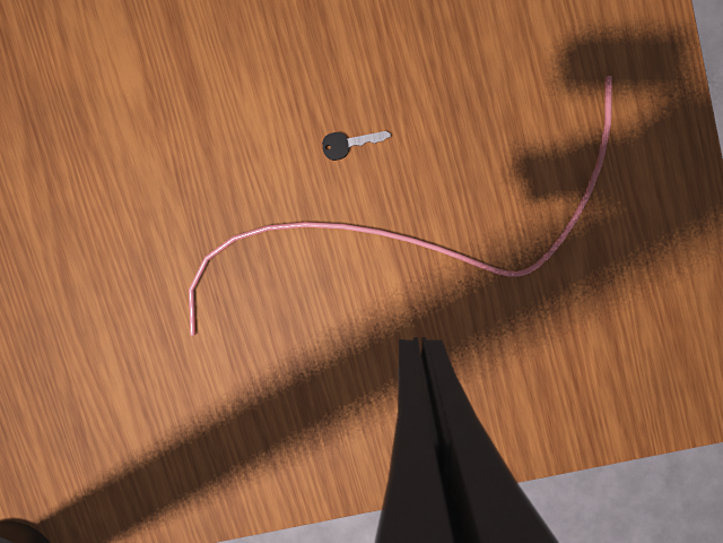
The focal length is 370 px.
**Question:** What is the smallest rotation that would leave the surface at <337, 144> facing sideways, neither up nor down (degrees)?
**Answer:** Around 90 degrees

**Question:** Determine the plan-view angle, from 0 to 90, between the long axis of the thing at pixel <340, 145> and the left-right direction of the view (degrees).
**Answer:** Around 10 degrees

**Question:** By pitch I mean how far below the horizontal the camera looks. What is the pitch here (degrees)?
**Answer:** Around 83 degrees

